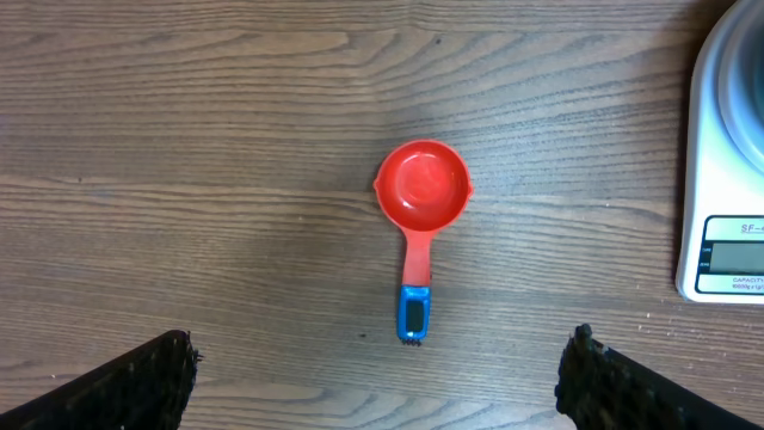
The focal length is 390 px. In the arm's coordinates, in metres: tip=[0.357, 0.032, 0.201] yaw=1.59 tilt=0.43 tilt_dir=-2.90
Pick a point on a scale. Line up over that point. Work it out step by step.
Scale: at (720, 274)
Spot straight below the gripper: (408, 254)
Error right in the picture ≈ 0.213 m
Error up in the picture ≈ -0.010 m
Picture right, in the arm's axes = (cos(yaw), sin(yaw)) = (cos(1.59), sin(1.59)) = (-0.019, 1.000)
Picture up, in the arm's axes = (-sin(yaw), cos(yaw)) = (-1.000, -0.019)
Move = error right × picture right + error up × picture up = 0.213 × (-0.019, 1.000) + (-0.010) × (-1.000, -0.019) = (0.006, 0.213) m
New position = tip + move = (0.357, 0.032) + (0.006, 0.213) = (0.363, 0.245) m
Length of the move = √(0.006² + 0.213²) = 0.213 m
Lined up already (within 0.02 m)? 0.213 ≥ 0.02, so no
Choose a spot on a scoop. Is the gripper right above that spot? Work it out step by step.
Scoop: at (423, 186)
Spot straight below the gripper: (408, 254)
Error right in the picture ≈ 0.010 m
Error up in the picture ≈ 0.049 m
Picture right, in the arm's axes = (cos(yaw), sin(yaw)) = (cos(1.59), sin(1.59)) = (-0.019, 1.000)
Picture up, in the arm's axes = (-sin(yaw), cos(yaw)) = (-1.000, -0.019)
Move = error right × picture right + error up × picture up = 0.010 × (-0.019, 1.000) + 0.049 × (-1.000, -0.019) = (-0.049, 0.009) m
New position = tip + move = (0.357, 0.032) + (-0.049, 0.009) = (0.308, 0.041) m
Length of the move = √((-0.049)² + 0.009²) = 0.050 m
Lined up (within 0.02 m)? 0.050 ≥ 0.02, so no
